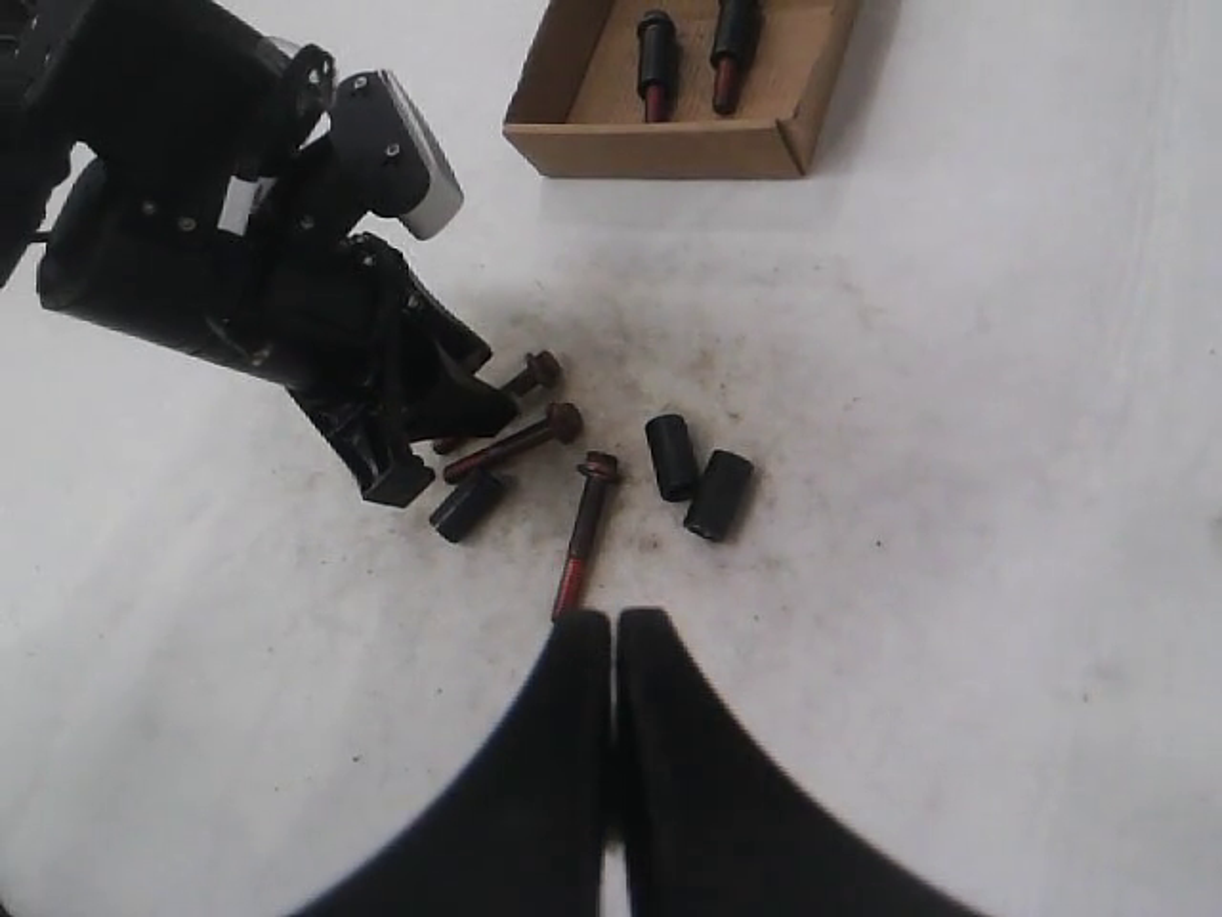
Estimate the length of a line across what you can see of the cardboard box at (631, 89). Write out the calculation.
Actual size ~ 16.3 cm
Opposite edges: (516, 89), (833, 89)
Size in the image = 833 - 516 = 317 px
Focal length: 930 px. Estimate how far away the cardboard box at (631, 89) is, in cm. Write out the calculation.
Depth = focal length * actual size / size in the image = 930 * 16.3 / 317 = 47.8 cm
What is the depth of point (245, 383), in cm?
54.5
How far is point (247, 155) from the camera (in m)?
0.297
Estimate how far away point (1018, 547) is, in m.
0.329
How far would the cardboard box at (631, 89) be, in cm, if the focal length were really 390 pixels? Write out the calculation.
Depth = focal length * actual size / size in the image = 390 * 16.3 / 317 = 20.1 cm
